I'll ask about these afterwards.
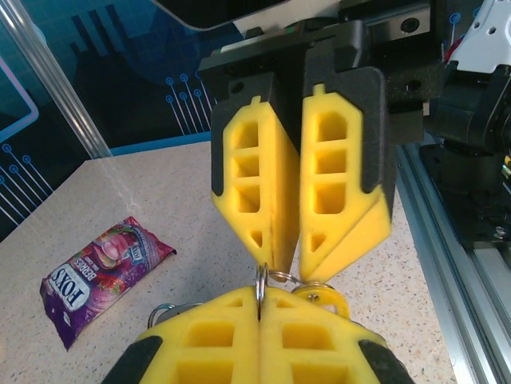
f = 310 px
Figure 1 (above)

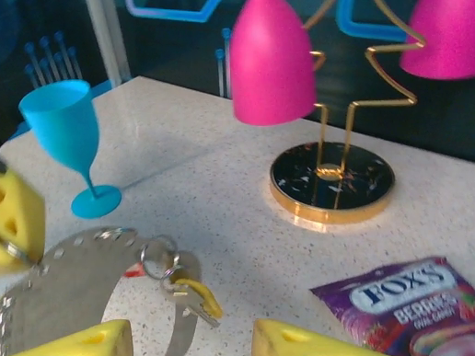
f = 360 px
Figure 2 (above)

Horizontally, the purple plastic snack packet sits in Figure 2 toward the right.
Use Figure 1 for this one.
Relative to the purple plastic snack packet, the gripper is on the right.
